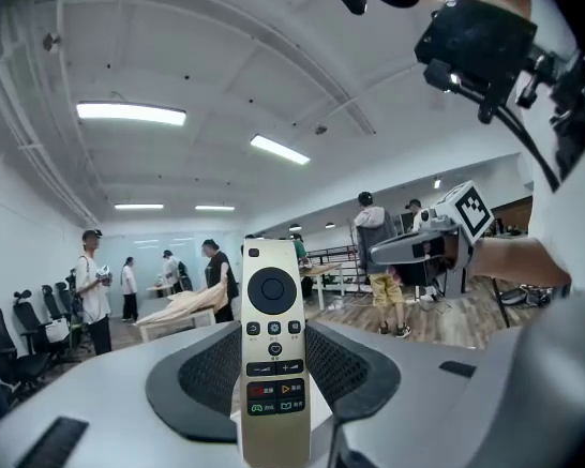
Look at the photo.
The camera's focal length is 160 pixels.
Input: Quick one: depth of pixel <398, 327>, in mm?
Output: 1676 mm
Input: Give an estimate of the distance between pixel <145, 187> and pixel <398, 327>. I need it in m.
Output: 6.215 m
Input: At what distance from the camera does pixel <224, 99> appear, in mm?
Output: 2010 mm
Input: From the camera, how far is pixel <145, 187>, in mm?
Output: 3417 mm
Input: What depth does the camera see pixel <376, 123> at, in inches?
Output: 112.4 in
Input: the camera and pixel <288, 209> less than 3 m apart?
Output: No
